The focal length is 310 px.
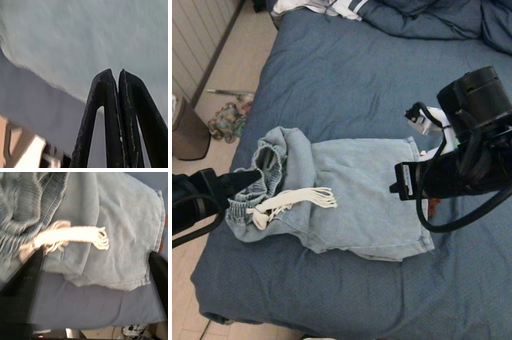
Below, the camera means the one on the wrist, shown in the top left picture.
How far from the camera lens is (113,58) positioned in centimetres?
23.6

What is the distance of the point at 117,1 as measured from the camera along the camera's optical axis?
0.21 m

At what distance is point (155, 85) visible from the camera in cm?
23.2

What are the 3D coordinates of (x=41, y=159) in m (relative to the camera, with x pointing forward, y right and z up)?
(0.867, -0.117, -0.208)

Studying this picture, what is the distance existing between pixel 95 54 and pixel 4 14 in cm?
8.0

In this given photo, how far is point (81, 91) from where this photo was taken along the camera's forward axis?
261 mm

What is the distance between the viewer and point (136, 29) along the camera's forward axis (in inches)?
8.64

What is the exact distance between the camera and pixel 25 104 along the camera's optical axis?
0.34 m

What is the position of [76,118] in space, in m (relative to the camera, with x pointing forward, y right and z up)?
(0.313, -0.007, -0.034)

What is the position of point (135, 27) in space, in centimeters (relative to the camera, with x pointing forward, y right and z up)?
(21.9, 3.6, 4.0)

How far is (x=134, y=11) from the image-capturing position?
21.4cm

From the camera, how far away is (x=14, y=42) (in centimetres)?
25.8

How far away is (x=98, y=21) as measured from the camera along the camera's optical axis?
0.734 feet
